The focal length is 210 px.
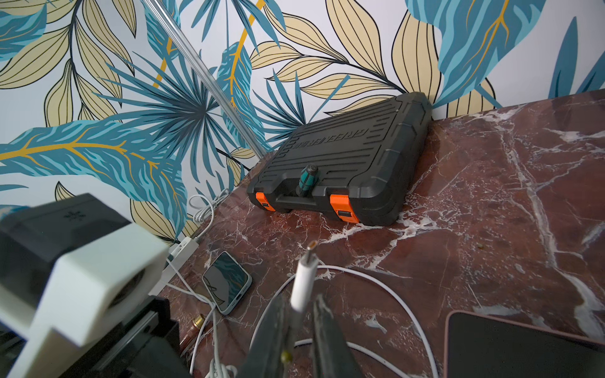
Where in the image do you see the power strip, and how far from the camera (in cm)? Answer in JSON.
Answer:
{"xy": [183, 248], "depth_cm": 60.5}

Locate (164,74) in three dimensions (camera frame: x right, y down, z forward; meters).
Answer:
(-0.451, -0.353, 0.717)

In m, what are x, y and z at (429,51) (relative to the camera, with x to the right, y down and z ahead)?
(0.248, -0.236, 0.397)

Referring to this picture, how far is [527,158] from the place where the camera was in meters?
0.283

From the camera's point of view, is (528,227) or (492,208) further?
(492,208)

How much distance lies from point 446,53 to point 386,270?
0.378 meters

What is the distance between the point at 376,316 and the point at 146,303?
9.15 inches

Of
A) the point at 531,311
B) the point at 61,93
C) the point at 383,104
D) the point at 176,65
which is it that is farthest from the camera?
the point at 176,65

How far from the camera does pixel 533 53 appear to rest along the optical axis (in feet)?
1.076

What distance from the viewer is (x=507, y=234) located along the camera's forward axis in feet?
0.773

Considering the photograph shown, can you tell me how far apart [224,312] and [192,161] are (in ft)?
1.834

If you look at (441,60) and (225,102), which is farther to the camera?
(225,102)

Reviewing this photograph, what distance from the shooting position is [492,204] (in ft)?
0.876

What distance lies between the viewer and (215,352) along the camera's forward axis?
1.052ft

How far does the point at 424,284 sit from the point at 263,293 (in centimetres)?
25.0

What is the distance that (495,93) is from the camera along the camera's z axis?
0.382 metres

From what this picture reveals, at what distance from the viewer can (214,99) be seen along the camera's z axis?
833mm

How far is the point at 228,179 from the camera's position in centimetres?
87.2

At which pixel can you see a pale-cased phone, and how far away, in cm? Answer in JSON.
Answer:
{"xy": [227, 282], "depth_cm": 42.2}
